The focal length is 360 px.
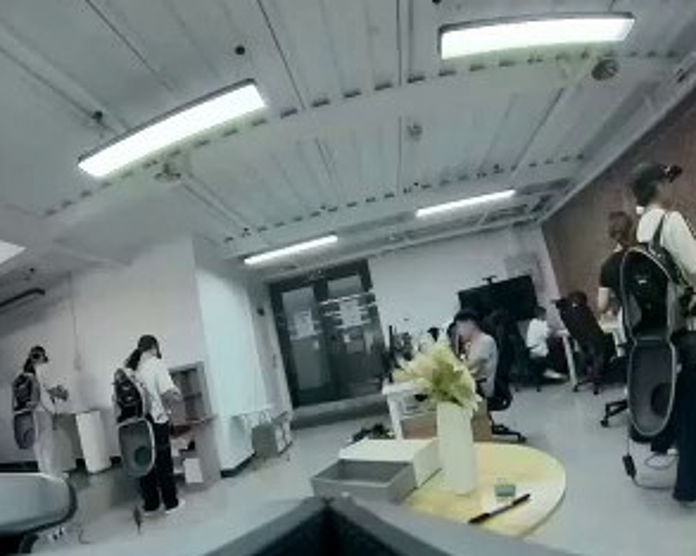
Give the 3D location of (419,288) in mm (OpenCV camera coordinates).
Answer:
(1000, 140, 4995)

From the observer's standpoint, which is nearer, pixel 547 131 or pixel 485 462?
pixel 485 462

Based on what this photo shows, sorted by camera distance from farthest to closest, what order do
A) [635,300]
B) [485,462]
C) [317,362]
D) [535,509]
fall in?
[317,362]
[635,300]
[485,462]
[535,509]

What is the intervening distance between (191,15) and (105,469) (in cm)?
433.7

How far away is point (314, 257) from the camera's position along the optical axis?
200.66 inches

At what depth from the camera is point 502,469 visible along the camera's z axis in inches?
28.80

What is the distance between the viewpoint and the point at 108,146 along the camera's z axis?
175.3 centimetres

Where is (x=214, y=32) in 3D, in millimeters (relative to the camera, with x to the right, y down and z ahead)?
(-698, -1357, 1716)

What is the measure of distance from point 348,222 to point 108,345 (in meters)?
3.299

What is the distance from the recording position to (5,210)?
2.415m

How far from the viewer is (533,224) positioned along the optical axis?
16.495 feet

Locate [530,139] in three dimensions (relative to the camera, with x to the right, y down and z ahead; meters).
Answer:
(1.952, -1.519, 3.586)

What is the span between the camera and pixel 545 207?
493.0 cm

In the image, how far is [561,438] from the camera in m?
2.486

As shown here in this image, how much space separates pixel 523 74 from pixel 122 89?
273.6cm

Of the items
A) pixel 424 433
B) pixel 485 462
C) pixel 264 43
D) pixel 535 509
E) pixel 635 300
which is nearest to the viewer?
pixel 535 509

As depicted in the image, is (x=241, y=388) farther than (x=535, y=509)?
Yes

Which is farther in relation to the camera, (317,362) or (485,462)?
(317,362)

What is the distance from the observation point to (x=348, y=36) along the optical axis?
1999 mm

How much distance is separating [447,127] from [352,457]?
3.103m

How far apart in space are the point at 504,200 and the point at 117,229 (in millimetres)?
4762

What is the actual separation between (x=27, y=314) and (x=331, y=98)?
16.014ft

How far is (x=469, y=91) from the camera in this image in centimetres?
246.0
